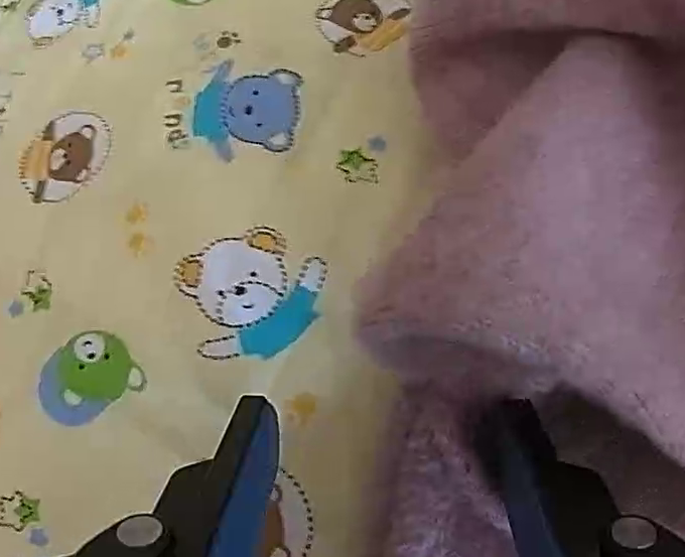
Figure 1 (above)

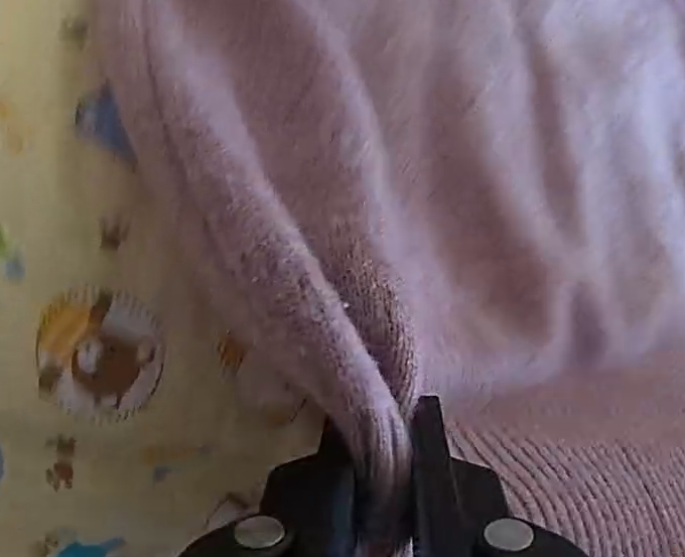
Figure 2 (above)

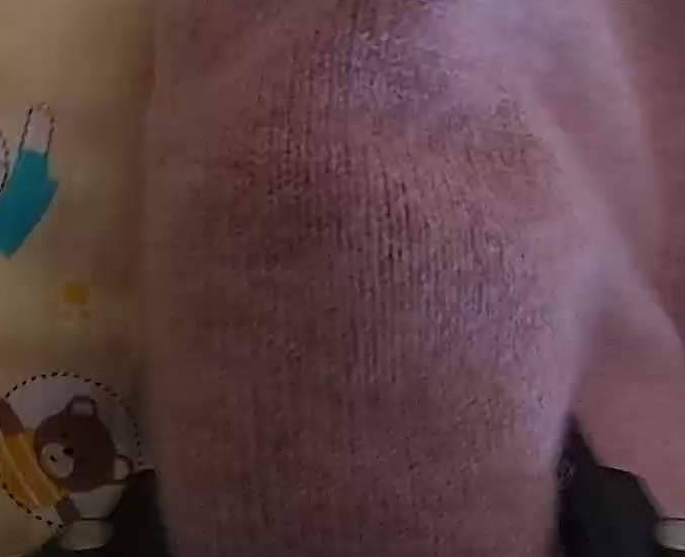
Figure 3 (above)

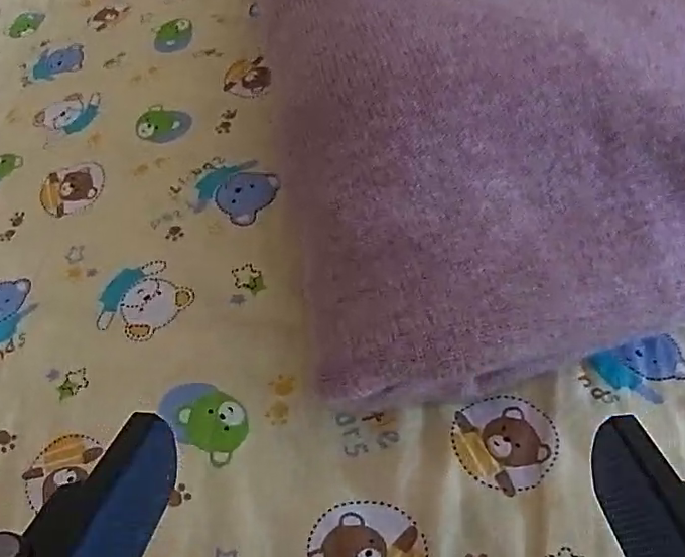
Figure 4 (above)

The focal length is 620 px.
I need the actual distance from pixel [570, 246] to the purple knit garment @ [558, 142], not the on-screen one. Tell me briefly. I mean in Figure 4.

roughly 3 centimeters

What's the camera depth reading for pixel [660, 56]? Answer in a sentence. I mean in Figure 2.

It's 24 centimeters away.

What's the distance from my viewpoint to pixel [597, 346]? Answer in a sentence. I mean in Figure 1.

Pixel [597, 346] sits about 8 centimeters away.

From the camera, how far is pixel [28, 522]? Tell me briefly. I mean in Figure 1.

13 centimeters, roughly.

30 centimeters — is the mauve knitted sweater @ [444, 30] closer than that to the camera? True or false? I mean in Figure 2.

True.

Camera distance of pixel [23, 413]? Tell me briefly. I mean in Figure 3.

9 centimeters from the camera.

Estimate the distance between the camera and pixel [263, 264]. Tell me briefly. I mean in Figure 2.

Around 10 centimeters.

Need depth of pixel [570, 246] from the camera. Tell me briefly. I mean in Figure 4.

16 centimeters.

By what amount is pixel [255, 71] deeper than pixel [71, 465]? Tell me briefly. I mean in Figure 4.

11 centimeters farther.

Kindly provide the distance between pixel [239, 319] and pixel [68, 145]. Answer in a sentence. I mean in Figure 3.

It comes to 6 centimeters.

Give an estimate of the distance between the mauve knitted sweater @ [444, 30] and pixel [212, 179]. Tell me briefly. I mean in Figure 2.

Just about 11 centimeters.

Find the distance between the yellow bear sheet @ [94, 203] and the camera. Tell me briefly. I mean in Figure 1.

Somewhere near 16 centimeters.

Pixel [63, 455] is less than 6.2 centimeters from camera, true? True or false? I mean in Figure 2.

False.

